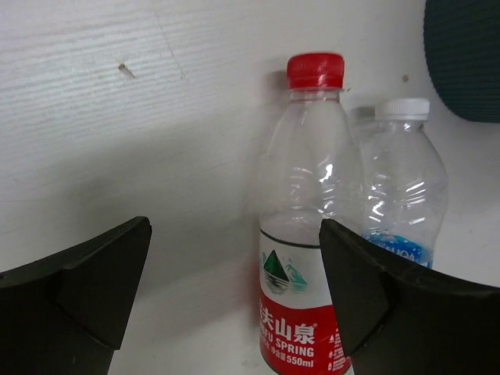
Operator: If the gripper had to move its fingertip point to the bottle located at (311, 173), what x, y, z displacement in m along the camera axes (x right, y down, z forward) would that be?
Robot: 0.044, -0.026, 0.025
